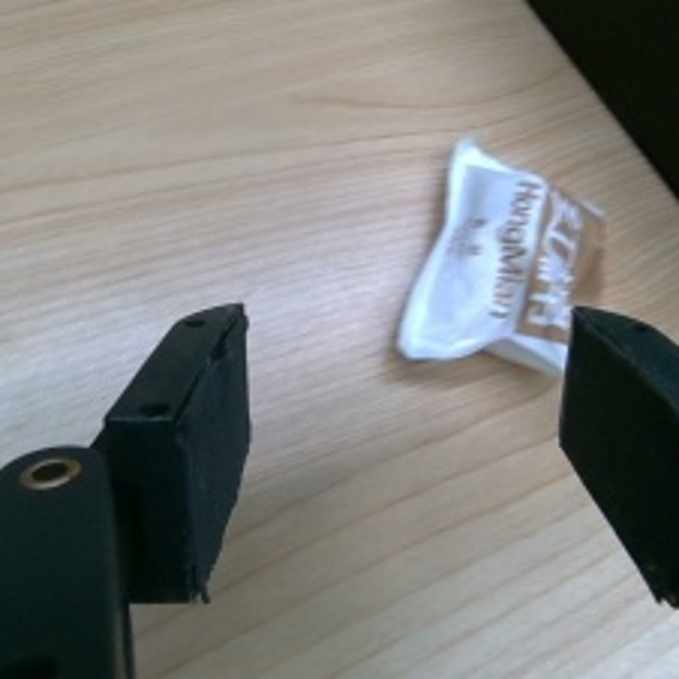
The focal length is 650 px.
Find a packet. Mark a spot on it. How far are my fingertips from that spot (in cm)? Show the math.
Where the fingertips would meet: at (401, 356), depth ≈ 11.2 cm
Packet: at (512, 256), depth ≈ 15.5 cm
Forward = object depth - fingertip depth = 15.5 - 11.2 = 4.3 cm
Right of the fingertips ≈ 3.0 cm
Down from the fingertips ≈ -2.1 cm
Straight-line distance = √(forward² + right² + down²) = √(4.3² + 3.0² + (-2.1)²) = 5.6 cm
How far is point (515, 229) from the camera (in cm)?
15.7
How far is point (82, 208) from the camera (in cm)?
15.2
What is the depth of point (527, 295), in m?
0.151
